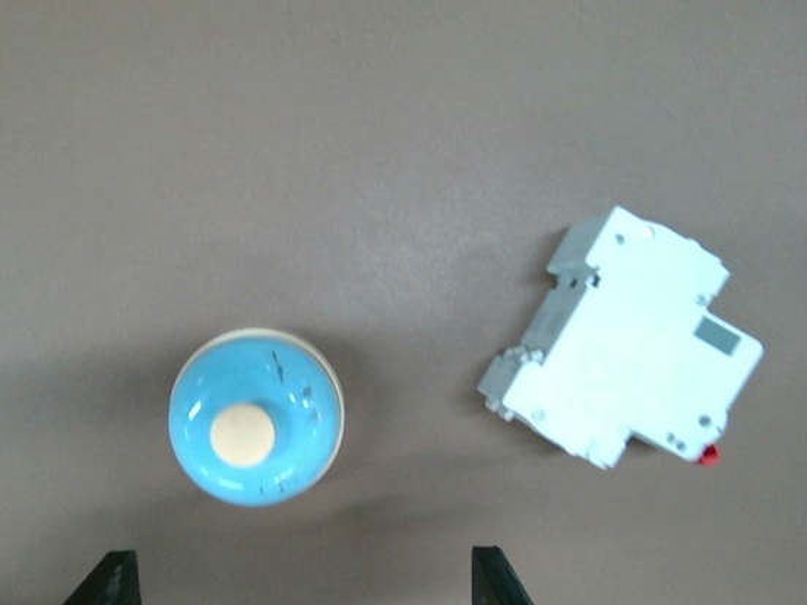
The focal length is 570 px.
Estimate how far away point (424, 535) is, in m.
0.219
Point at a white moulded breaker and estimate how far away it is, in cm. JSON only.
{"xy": [623, 357], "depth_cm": 18.0}
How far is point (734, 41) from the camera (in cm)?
20.7
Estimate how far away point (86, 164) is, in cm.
20.8
